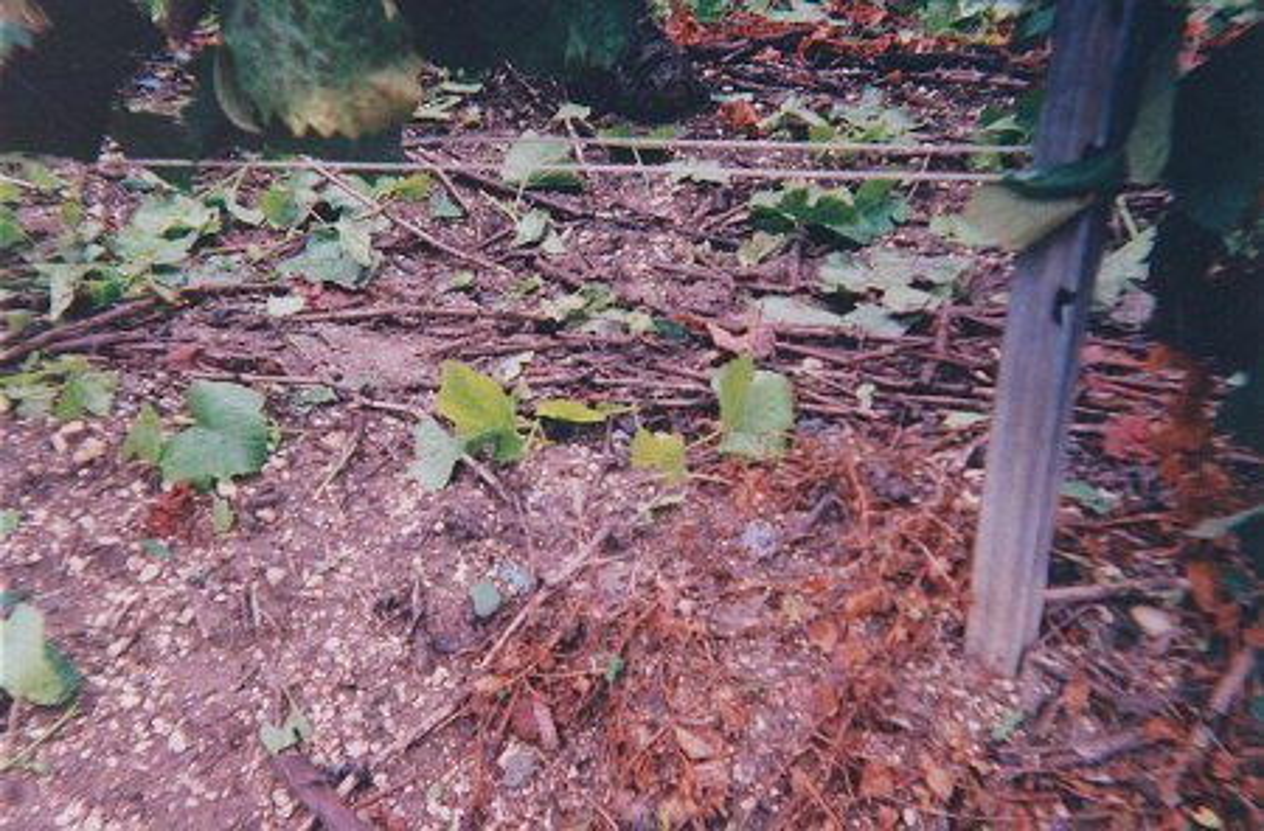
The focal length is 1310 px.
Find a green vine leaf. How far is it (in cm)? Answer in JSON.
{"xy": [217, 436], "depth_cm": 126.6}
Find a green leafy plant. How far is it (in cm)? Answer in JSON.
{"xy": [832, 211], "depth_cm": 158.3}
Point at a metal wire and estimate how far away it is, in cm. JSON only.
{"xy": [563, 167], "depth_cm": 115.8}
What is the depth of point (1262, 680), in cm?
101.2
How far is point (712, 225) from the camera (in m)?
1.656
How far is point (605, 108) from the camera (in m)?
1.984
